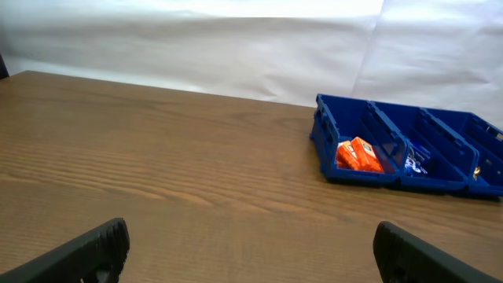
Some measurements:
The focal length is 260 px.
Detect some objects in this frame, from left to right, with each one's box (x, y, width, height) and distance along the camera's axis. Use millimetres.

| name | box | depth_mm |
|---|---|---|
| blue plastic bin | [310, 94, 98, 92] | 480 |
| orange snack packet | [336, 141, 23, 29] | 391 |
| orange snack packet | [351, 137, 33, 36] | 375 |
| blue plastic bin | [375, 102, 104, 91] | 377 |
| blue snack packet | [405, 154, 23, 23] | 393 |
| blue snack packet | [410, 141, 21, 26] | 408 |
| blue plastic bin | [428, 108, 75, 88] | 423 |

